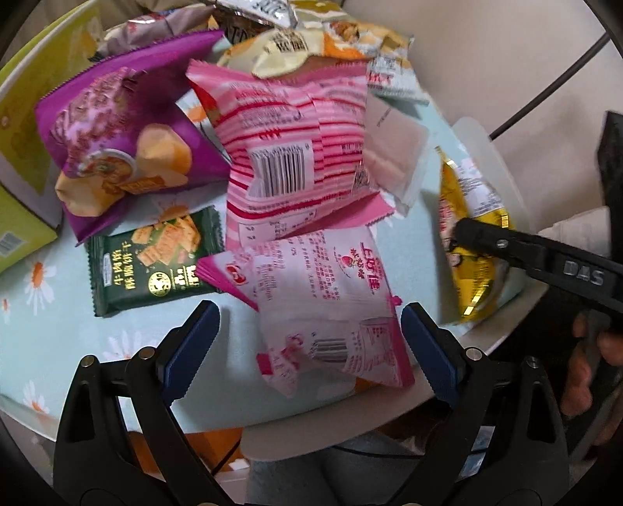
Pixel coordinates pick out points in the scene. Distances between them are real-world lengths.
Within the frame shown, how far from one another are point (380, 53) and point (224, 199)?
20.2cm

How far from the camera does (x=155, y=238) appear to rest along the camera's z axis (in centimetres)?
12.0

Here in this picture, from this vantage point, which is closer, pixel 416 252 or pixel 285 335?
pixel 285 335

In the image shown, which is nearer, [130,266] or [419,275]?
[130,266]

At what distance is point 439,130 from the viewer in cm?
21.2

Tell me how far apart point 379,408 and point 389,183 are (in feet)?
0.459

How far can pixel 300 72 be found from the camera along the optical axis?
10.5 cm

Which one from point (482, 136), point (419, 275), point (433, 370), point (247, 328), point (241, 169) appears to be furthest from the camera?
point (482, 136)

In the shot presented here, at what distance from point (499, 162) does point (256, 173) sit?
0.716 ft

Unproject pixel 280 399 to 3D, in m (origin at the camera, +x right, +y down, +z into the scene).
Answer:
(-0.016, 0.088, 0.109)

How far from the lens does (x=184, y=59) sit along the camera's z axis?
0.084 meters

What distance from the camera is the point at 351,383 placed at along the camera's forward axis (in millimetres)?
117

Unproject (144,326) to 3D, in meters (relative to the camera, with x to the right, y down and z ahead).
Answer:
(-0.096, 0.051, 0.108)

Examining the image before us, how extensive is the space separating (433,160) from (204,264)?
20.5 centimetres

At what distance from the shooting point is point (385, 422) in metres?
0.088

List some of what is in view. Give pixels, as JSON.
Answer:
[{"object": "pale pink packet", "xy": [331, 295]}]

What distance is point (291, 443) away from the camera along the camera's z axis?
0.287ft

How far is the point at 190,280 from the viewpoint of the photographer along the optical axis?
0.383 ft
